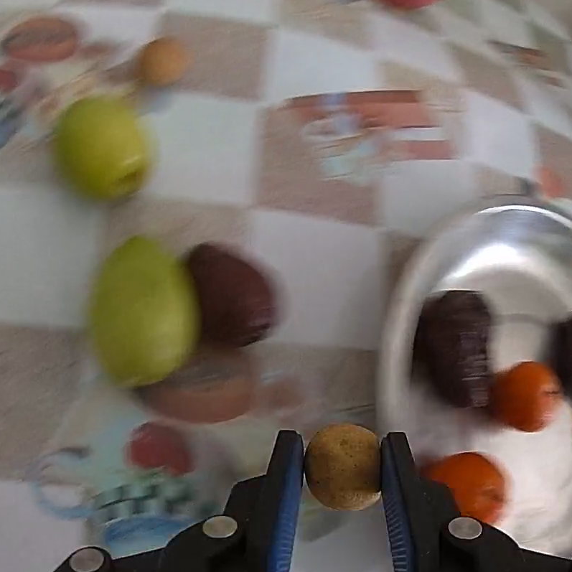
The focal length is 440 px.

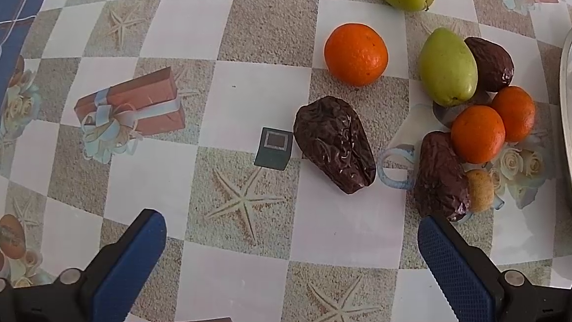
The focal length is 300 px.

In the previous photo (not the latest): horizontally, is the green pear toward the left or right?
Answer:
Left.
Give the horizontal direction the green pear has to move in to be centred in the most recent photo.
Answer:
Left.
